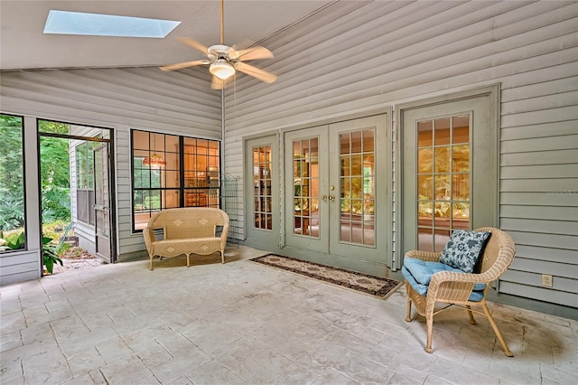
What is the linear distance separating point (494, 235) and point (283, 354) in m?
2.04

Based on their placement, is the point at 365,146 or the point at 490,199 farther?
the point at 365,146

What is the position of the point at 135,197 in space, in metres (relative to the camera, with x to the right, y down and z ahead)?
(-2.85, 0.09, 5.04)

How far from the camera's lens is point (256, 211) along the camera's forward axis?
5723 millimetres

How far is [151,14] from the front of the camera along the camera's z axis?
3.10m

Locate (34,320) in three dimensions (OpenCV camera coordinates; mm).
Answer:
(-2496, 1255, 2670)

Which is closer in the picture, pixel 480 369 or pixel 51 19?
pixel 480 369

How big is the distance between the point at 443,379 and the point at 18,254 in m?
5.17

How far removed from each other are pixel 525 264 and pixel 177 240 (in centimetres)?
459

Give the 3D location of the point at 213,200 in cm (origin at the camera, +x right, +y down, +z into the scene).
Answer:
(-175, 18, 630)

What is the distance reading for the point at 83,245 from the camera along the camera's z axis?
6219 millimetres

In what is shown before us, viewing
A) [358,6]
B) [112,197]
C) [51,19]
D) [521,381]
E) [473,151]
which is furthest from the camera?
[112,197]

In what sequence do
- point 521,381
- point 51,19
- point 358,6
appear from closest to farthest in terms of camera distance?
point 521,381 → point 51,19 → point 358,6

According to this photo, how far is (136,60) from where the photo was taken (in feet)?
14.0

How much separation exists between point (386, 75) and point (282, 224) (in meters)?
3.03

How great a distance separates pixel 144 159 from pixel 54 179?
16.2ft

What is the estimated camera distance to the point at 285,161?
5.12 meters

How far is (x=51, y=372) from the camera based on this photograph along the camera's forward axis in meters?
1.91

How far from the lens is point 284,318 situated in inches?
105

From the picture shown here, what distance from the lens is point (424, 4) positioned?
3375 millimetres

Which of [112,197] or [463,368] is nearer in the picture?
[463,368]

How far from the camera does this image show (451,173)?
11.0 feet

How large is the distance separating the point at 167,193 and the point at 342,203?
3580mm
